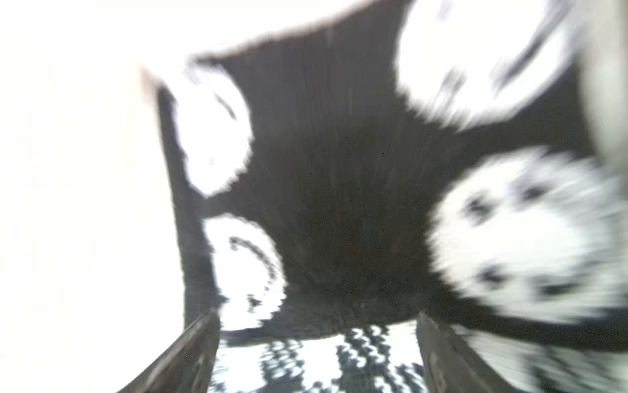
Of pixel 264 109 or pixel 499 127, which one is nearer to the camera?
pixel 499 127

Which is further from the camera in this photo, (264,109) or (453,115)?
(264,109)

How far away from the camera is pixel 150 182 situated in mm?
174

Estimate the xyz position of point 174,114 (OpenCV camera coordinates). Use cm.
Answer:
(-10.5, -5.6, 16.5)

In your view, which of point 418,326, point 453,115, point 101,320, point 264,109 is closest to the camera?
point 418,326

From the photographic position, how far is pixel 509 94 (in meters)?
0.110

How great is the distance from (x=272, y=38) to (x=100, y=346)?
271 millimetres

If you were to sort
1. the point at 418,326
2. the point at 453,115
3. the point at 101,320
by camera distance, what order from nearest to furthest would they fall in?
the point at 418,326, the point at 453,115, the point at 101,320

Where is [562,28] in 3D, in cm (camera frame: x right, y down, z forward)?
(11.4, -7.1, 10.1)

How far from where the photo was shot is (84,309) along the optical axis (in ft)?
0.635

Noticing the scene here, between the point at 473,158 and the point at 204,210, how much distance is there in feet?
0.564

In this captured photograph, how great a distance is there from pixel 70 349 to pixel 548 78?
387 mm

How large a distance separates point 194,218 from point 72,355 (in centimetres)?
17.6

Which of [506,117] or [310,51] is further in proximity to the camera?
[310,51]

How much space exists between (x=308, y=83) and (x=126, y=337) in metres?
0.237

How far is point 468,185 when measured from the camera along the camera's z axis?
119 mm

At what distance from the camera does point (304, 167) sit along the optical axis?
14.1 centimetres

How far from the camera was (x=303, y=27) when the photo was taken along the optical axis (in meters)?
0.136

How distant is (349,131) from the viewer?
0.434ft

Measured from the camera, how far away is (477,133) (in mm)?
115

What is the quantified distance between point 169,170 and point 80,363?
0.607ft

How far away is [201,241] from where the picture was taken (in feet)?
0.529

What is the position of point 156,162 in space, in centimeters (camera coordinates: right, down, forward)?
(-12.2, -2.3, 17.2)
